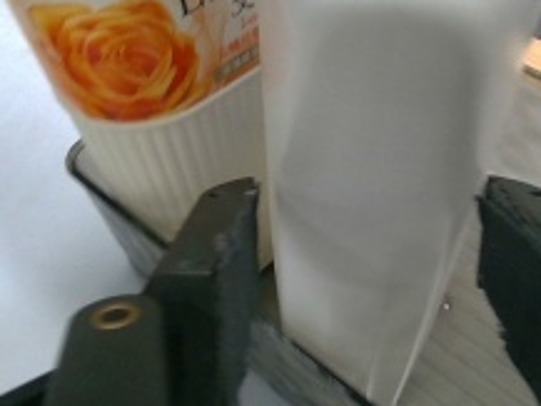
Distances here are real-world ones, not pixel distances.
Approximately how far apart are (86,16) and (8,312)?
176 millimetres

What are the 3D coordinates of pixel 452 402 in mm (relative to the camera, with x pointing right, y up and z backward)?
(73, -80, -213)

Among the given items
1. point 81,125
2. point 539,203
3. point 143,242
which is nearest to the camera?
point 539,203

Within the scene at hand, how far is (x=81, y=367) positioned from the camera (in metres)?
0.063

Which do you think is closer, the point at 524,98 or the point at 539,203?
the point at 539,203

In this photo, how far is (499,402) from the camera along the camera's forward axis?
21.1 cm

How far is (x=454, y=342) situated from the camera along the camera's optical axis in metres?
0.227

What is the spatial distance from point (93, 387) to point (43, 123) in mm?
293

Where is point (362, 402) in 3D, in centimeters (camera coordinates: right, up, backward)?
(2.5, -5.3, -14.4)

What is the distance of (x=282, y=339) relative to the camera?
0.522ft

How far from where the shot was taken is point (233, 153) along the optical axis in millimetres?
176

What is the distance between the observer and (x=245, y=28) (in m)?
0.148

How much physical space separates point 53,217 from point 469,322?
20.8 centimetres

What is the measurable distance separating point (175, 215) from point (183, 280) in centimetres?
11.1

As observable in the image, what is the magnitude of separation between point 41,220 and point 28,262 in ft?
0.079

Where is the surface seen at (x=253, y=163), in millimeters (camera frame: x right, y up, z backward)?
(-5, 14, -187)

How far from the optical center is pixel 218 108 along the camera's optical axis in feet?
0.520

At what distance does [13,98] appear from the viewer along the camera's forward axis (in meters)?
0.337

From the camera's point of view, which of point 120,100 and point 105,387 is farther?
point 120,100

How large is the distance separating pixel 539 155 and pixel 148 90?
18.3 cm

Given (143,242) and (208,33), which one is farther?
(143,242)

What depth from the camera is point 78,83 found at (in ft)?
0.473

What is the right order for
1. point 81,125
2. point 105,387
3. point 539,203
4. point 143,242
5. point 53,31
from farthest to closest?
point 143,242 → point 81,125 → point 53,31 → point 539,203 → point 105,387
